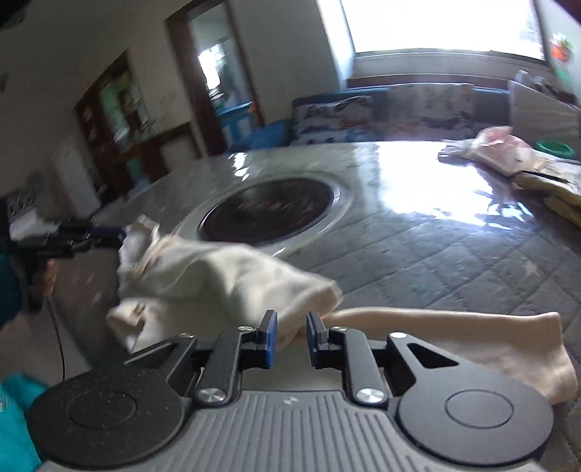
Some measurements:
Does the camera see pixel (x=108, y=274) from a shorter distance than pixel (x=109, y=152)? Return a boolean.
true

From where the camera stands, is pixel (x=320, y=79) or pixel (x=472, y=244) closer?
pixel (x=472, y=244)

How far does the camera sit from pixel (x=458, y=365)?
0.061 meters

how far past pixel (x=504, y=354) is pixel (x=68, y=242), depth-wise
0.091 meters

